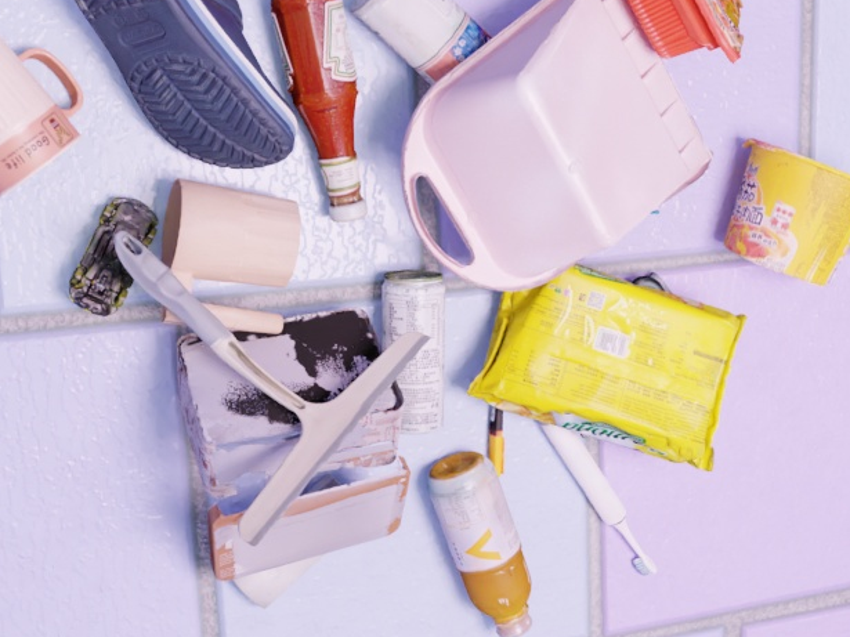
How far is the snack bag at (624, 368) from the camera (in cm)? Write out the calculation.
Opposite edges: (495, 320), (724, 391)
Actual size parallel to the image plane ≈ 22.5 cm
Size in pixels = √((724 - 495)² + (391 - 320)²) = 240 px
Focal length ≈ 1270 px
Depth = focal length × actual size / size in pixels = 1270 × 22.5 / 240 = 119.1 cm
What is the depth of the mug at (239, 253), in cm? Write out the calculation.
Opposite edges: (162, 231), (298, 258)
Actual size parallel to the image plane ≈ 11.9 cm
Size in pixels = √((298 - 162)² + (258 - 231)²) = 139 px
Depth = focal length × actual size / size in pixels = 1270 × 11.9 / 139 = 108.7 cm
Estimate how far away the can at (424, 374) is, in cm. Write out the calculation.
Opposite edges: (412, 270), (412, 432)
Actual size parallel to the image plane ≈ 15.0 cm
Size in pixels = 432 - 270 = 162 px
Depth = focal length × actual size / size in pixels = 1270 × 15.0 / 162 = 117.6 cm
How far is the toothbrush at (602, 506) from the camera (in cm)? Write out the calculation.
Opposite edges: (554, 424), (652, 574)
Actual size parallel to the image plane ≈ 18.1 cm
Size in pixels = √((652 - 554)² + (574 - 424)²) = 179 px
Depth = focal length × actual size / size in pixels = 1270 × 18.1 / 179 = 128.4 cm
